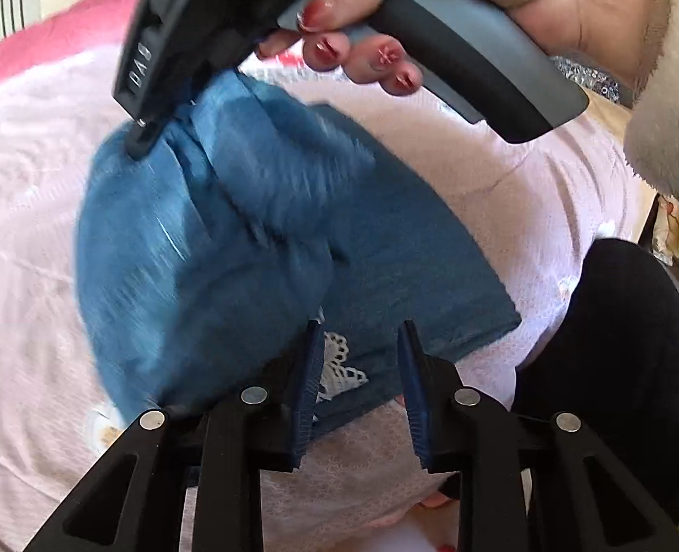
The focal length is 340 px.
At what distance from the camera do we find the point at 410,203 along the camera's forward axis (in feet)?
0.61

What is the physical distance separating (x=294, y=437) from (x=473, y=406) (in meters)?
0.04

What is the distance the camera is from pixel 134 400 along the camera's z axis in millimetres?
99

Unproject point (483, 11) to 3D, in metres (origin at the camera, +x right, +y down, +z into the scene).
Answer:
(0.043, -0.080, 0.072)

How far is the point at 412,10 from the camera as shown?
7.8 cm

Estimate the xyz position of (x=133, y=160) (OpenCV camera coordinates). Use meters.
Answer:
(-0.099, -0.052, 0.132)

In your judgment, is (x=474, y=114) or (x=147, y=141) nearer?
(x=474, y=114)

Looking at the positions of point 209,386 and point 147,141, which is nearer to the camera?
point 209,386

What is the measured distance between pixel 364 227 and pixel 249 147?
73 millimetres

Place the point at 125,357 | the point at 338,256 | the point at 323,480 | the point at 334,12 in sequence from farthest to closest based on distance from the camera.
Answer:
the point at 338,256 > the point at 323,480 > the point at 125,357 > the point at 334,12

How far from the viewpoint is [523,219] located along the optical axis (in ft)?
0.68

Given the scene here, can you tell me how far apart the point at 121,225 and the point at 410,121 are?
25.3 cm

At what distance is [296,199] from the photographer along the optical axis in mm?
125

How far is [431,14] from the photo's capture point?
0.255ft

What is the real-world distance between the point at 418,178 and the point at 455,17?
0.12 meters

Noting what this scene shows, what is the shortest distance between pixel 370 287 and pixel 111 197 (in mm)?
128

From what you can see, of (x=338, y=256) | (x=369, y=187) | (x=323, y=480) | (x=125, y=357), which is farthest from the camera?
(x=369, y=187)

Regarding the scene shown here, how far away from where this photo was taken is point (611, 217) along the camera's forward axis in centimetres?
25.8

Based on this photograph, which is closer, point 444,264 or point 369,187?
point 444,264

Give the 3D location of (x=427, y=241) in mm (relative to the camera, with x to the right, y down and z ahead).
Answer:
(46, -18, 171)

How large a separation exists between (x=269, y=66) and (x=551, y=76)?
38.2 centimetres

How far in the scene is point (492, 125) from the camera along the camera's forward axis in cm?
9.9

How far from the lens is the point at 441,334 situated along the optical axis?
14.0cm
